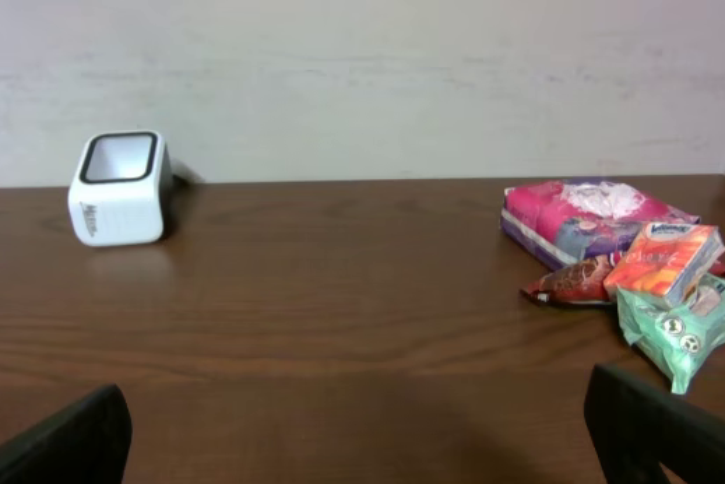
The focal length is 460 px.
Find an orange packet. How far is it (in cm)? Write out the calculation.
Location: (664, 263)
Opposite edges: (634, 240), (694, 286)
Size in the image = sqrt((694 - 634)^2 + (286 - 240)^2) = 76 px
True size ≈ 5.5 cm
Depth = focal length * true size / size in the image = 460 * 5.5 / 76 = 33.3 cm
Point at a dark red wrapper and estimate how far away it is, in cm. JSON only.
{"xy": [573, 286], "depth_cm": 36.8}
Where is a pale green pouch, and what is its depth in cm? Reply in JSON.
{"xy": [685, 322], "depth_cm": 31.0}
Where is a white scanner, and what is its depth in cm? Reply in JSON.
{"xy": [119, 189], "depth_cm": 45.0}
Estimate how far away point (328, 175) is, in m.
0.614
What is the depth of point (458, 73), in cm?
55.2
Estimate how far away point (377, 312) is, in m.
0.381
